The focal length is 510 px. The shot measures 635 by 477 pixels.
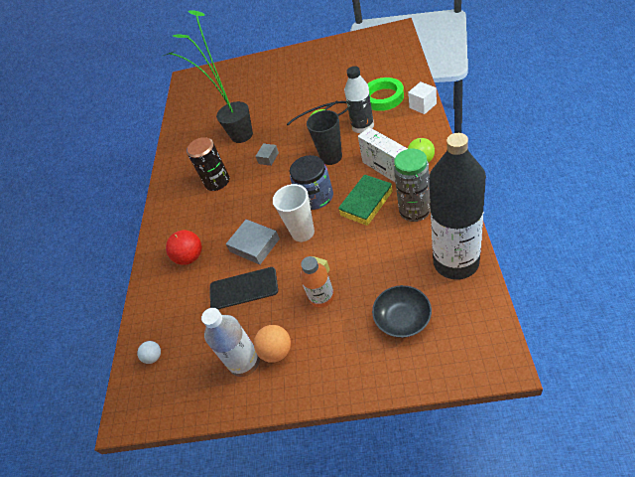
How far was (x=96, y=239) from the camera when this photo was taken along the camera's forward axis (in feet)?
7.368

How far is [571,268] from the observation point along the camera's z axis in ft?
5.545

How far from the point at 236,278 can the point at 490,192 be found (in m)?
1.251

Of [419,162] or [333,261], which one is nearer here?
[419,162]

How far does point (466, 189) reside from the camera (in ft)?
2.554

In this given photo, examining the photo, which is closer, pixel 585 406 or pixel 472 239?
pixel 472 239

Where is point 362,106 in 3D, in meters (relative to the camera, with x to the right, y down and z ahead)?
(0.108, -0.313, 1.211)

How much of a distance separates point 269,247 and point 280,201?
10.7 centimetres

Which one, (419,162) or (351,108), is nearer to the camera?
(419,162)

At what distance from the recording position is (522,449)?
138.9cm

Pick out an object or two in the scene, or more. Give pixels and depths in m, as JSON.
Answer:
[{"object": "can", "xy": [207, 164], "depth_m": 1.182}, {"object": "block", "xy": [422, 97], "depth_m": 1.235}, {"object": "sponge", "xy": [365, 200], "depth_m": 1.098}, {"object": "cup", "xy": [326, 138], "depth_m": 1.151}]

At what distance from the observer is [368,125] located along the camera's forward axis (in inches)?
49.59

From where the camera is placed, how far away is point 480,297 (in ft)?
3.053

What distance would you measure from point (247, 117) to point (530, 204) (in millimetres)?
1144

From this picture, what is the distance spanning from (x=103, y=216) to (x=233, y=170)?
1.300 m

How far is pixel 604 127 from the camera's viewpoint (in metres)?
2.038

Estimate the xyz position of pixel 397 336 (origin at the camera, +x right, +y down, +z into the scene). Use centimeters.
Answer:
(13.9, 17.0, 88.7)

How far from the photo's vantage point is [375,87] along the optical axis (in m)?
1.357
